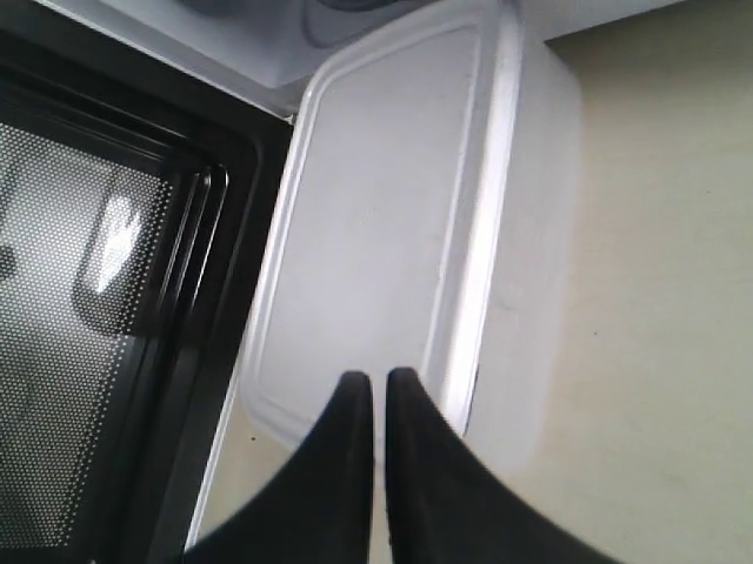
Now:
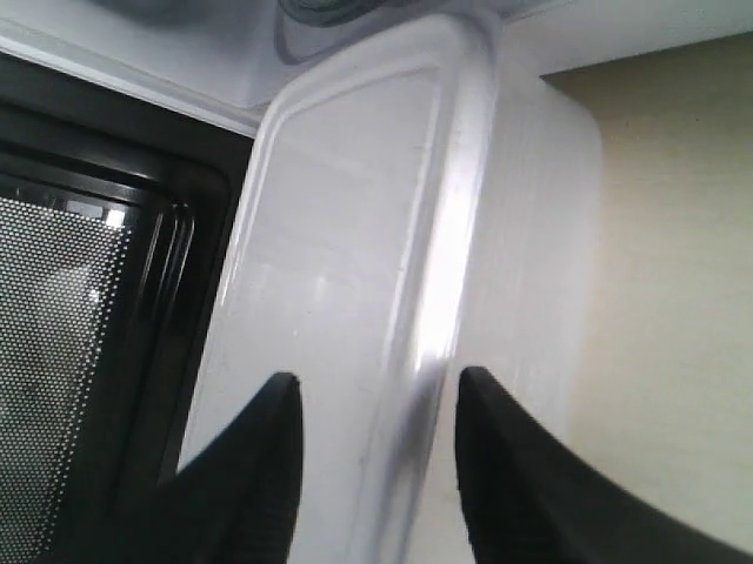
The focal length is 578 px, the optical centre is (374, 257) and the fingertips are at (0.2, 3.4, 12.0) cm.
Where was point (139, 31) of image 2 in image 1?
[200, 19]
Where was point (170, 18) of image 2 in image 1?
[222, 10]
